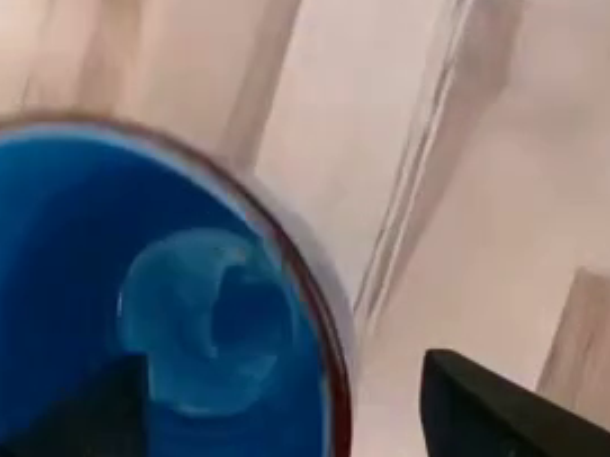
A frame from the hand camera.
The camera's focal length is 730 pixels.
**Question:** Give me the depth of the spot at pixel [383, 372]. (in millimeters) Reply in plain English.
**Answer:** From the lens, the spot at pixel [383, 372] is about 201 mm away.

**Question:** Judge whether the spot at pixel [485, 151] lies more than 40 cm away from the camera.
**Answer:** No

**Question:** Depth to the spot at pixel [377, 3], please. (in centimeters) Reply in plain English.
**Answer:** The range from the camera to the spot at pixel [377, 3] is 20.1 cm.

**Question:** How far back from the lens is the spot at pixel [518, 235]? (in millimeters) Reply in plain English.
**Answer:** From the viewpoint of this photo, the spot at pixel [518, 235] is 198 mm away.

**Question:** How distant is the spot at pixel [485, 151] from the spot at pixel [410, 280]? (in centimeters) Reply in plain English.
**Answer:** The estimated distance from the spot at pixel [485, 151] to the spot at pixel [410, 280] is 3.8 cm.

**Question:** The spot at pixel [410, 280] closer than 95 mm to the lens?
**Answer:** No

